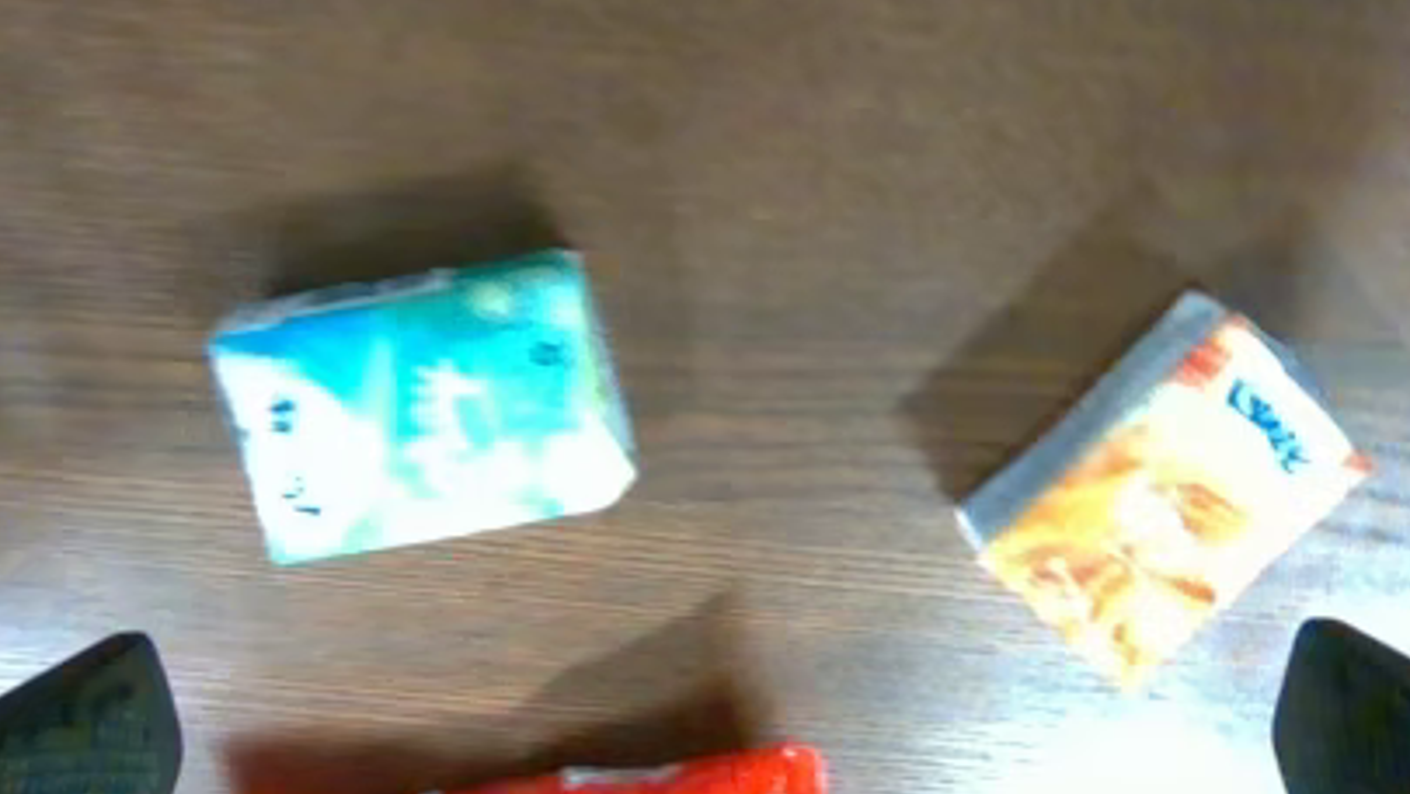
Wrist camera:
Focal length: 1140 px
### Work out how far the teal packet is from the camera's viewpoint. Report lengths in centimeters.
about 22.2 centimetres

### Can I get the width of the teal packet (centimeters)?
about 5.4 centimetres

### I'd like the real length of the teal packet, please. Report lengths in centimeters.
about 7.6 centimetres

